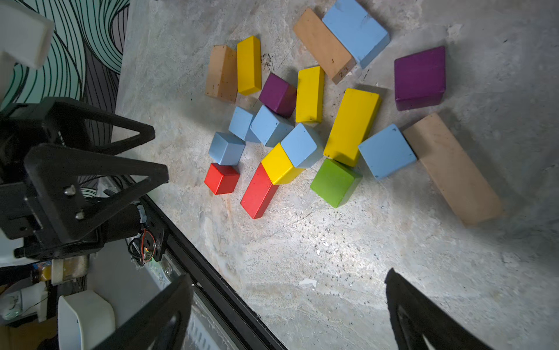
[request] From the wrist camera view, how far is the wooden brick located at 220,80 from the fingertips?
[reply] Roughly 23.4 cm
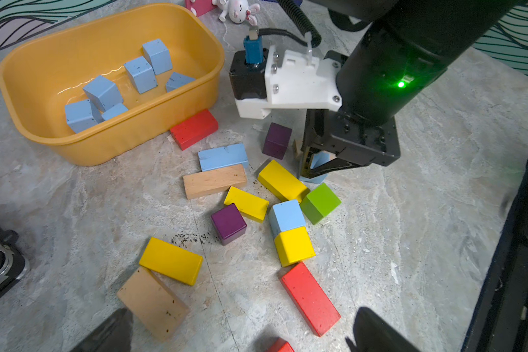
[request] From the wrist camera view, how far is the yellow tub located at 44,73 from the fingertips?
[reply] Roughly 38.2 cm
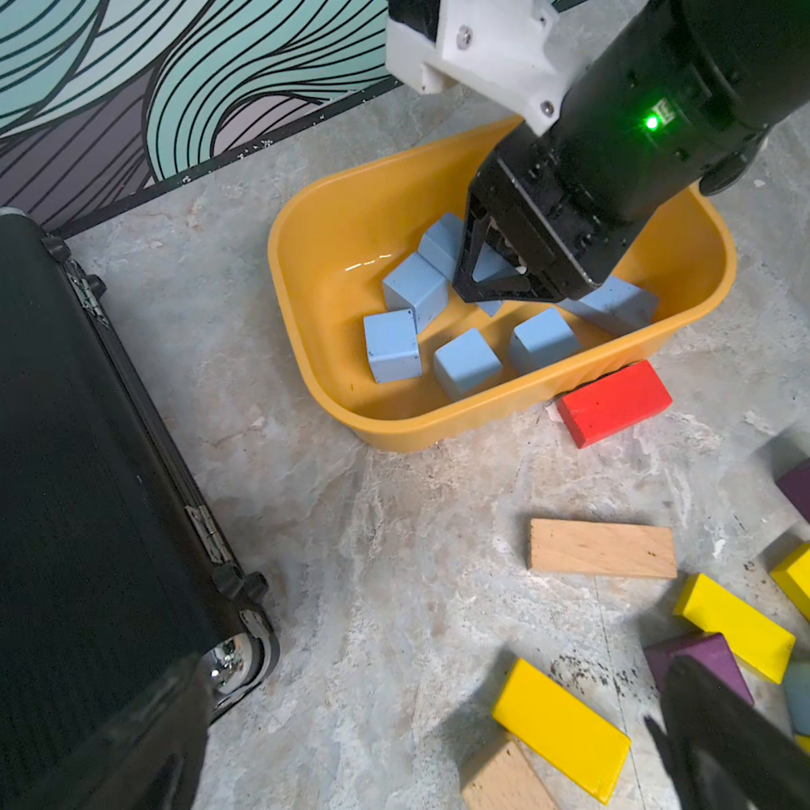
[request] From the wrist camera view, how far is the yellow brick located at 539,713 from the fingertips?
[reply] Roughly 15.4 cm
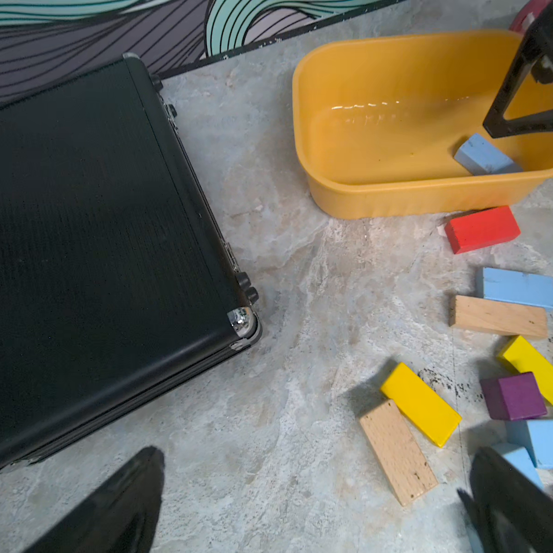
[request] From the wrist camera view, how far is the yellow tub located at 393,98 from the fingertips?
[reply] Roughly 36.4 cm
